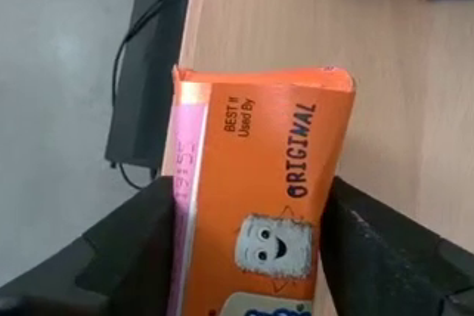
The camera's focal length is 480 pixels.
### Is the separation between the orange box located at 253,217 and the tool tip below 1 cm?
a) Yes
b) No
b) No

